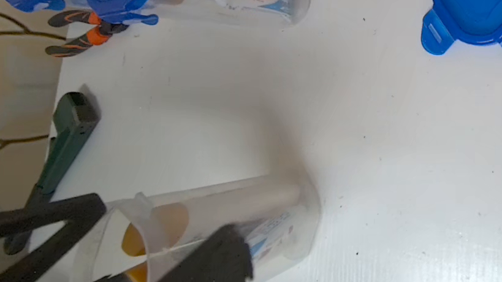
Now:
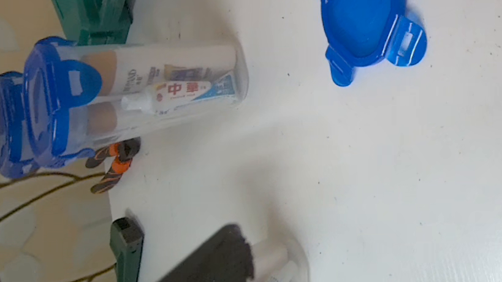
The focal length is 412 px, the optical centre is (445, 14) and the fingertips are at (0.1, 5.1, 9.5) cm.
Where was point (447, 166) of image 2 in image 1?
out of view
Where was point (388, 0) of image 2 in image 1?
out of view
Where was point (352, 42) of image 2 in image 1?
[461, 16]
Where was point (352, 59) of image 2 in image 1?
[457, 32]
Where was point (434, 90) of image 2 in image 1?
out of view
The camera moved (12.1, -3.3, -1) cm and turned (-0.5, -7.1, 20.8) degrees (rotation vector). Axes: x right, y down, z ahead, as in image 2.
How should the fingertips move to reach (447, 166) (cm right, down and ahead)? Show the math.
Same point in image 1: out of view, so can't triangulate
Depth: about 28.1 cm
Right of the camera: about 0.1 cm
Down from the camera: about 9.6 cm
From the fingertips = (right, down, depth) - fingertips = (0.1, 9.6, 28.1) - (0.1, 5.1, 9.5) = (0.0, 4.5, 18.6) cm
Between the fingers? no
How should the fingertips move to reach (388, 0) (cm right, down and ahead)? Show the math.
Same point in image 1: out of view, so can't triangulate
Depth: about 29.4 cm
Right of the camera = (x - centre x) * depth / focal length = (388 - 445) * 29.4 / 412 = -4.1 cm
Down from the camera = (y - centre y) * depth / focal length = (0 - 14) * 29.4 / 412 = -1.0 cm
From the fingertips = (right, down, depth) - fingertips = (-4.1, -1.0, 29.4) - (0.1, 5.1, 9.5) = (-4.2, -6.1, 19.9) cm
Between the fingers? no
